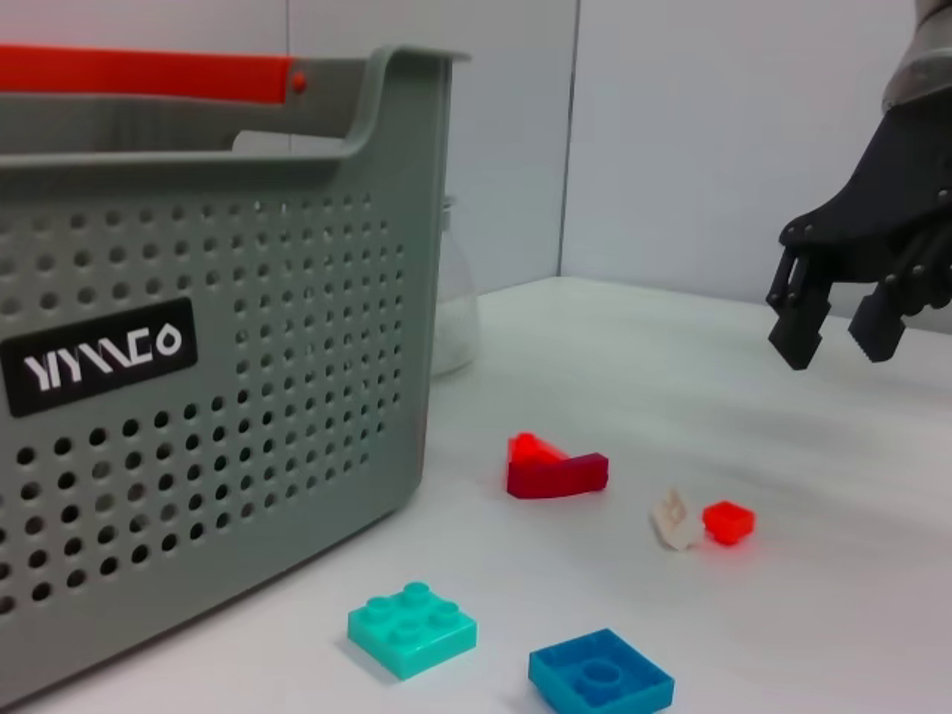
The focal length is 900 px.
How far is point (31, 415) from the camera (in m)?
0.243
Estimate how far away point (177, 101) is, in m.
0.487
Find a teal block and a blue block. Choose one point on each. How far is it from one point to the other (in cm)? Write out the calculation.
Teal block: at (411, 631), depth ≈ 29.2 cm
Blue block: at (592, 673), depth ≈ 28.0 cm
Difference in the image plane ≈ 5.7 cm
Depth difference = 29.2 - 28.0 = 1.2 cm
Straight-line distance = √(difference in the image plane² + depth difference²) = √(5.7² + 1.2²) = 5.8 cm
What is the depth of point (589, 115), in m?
0.919
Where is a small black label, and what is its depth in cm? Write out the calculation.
Location: (81, 360)
Edges: (91, 320), (108, 390)
Apparent size = √((108 - 91)² + (390 - 320)²) = 72 px
Actual size ≈ 2.1 cm
Depth = focal length × actual size / apparent size = 900 × 2.1 / 72 = 26.2 cm
